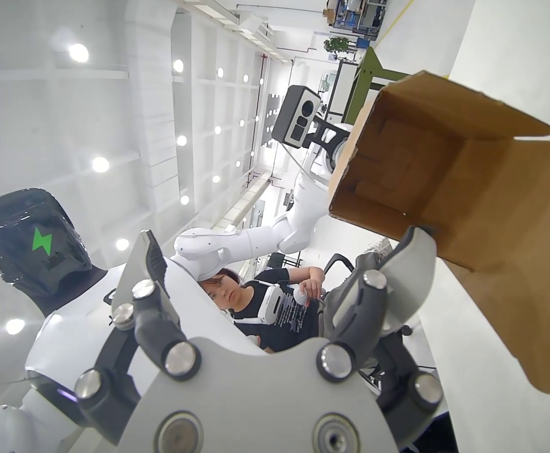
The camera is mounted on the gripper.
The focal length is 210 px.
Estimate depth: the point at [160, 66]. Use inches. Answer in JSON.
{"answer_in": 116.2}
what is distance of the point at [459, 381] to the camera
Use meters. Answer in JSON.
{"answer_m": 0.258}
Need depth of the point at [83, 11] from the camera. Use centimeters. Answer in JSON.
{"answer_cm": 202.6}
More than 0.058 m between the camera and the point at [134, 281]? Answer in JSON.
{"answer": true}
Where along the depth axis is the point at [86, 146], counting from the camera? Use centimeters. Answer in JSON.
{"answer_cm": 270.1}
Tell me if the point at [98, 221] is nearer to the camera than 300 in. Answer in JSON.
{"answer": true}
